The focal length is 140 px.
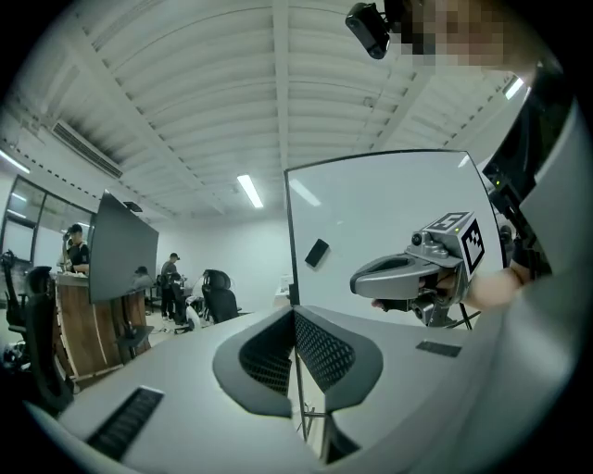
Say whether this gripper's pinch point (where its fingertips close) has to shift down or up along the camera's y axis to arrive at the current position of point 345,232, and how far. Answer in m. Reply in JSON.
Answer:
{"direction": "up", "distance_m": 0.062}

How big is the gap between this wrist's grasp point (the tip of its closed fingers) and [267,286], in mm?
3489

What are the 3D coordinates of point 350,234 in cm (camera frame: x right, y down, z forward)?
(23.5, -0.1, 56.1)

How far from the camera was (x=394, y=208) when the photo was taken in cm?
53.1

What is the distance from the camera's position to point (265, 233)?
11.966ft

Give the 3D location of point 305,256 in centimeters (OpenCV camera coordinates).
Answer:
(4.6, 9.4, 59.2)

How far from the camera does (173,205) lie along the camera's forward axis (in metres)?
3.121

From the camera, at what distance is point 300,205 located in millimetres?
644

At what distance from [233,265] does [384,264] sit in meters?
3.708

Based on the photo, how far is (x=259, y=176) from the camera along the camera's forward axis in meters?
2.625

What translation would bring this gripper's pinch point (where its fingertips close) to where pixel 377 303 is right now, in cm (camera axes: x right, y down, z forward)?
(12.2, 5.4, 7.8)

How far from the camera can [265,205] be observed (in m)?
3.852

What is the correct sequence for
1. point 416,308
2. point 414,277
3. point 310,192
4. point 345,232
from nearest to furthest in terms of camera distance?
1. point 414,277
2. point 416,308
3. point 345,232
4. point 310,192

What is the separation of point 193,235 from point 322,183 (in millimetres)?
4202

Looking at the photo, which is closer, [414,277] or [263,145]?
[414,277]

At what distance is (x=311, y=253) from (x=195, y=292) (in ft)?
9.100

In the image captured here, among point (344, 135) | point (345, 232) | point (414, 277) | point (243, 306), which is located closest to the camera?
point (414, 277)

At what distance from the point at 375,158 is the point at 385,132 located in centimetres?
179.8

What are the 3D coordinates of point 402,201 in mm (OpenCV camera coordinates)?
(482, -150, 526)

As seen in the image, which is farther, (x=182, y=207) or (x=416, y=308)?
(x=182, y=207)

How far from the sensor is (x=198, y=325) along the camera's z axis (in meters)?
1.539

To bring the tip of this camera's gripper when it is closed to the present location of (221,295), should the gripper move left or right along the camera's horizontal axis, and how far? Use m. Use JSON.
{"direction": "left", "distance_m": 0.578}

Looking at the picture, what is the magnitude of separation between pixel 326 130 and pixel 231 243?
3.301 metres

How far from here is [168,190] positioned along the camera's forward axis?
2.452 metres

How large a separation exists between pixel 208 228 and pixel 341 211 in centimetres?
400.5

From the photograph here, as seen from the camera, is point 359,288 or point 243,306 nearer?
point 359,288

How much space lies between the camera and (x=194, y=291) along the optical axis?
2.239m
